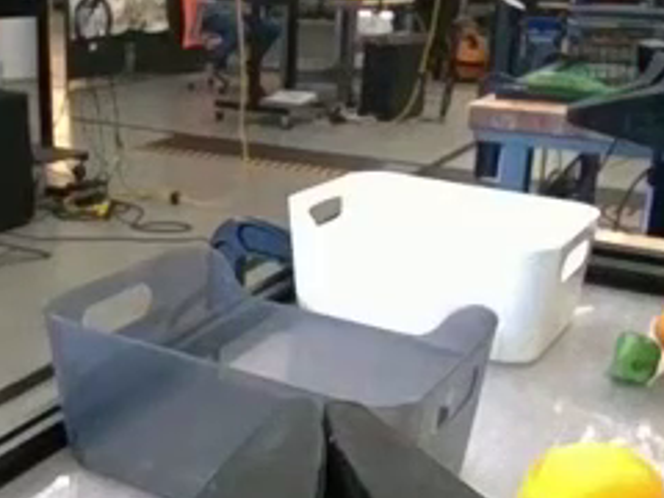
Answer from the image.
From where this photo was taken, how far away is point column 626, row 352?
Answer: 57.1 cm.
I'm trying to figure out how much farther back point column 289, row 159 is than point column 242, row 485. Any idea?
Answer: 457.6 cm.
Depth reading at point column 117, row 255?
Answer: 342.5 cm.
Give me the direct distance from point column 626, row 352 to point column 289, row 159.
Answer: 413.7 cm.
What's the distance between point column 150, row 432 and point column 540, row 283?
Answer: 27.2 cm.
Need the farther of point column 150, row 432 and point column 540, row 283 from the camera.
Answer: Point column 540, row 283.
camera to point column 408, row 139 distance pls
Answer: 486.8 cm.
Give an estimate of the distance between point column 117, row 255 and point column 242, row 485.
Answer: 344.8 cm.
